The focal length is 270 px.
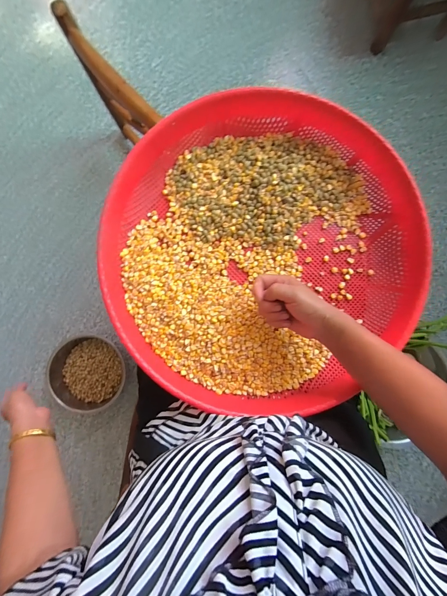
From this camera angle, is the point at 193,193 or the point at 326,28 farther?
the point at 326,28

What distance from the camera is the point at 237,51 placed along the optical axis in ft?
2.90

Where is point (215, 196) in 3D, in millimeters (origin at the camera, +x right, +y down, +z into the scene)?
(-12, -165, 436)

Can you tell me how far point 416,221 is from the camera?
38.9 centimetres

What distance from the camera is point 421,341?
2.506 feet

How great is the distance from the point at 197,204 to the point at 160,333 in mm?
213

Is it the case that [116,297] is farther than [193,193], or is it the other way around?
[193,193]

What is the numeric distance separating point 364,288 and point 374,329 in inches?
2.67

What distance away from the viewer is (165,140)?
1.319 feet

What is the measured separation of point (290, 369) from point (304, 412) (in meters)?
0.07

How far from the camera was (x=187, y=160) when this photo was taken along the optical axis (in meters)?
0.43

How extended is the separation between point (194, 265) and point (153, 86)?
0.81 metres

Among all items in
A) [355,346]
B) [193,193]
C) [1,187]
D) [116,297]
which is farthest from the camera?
[1,187]

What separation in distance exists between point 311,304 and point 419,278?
177 millimetres

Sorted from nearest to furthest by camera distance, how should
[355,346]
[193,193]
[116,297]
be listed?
[355,346]
[116,297]
[193,193]

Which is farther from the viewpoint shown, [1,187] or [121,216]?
[1,187]

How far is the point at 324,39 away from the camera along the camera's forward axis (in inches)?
34.86

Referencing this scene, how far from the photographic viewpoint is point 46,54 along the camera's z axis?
864 millimetres

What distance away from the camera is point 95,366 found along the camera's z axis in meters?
0.78

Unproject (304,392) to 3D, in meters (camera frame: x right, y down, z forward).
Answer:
(0.125, 0.145, 0.414)

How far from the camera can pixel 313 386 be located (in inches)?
16.38

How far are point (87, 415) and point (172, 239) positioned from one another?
0.68 m

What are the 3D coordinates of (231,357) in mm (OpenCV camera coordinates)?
(12, 92, 413)
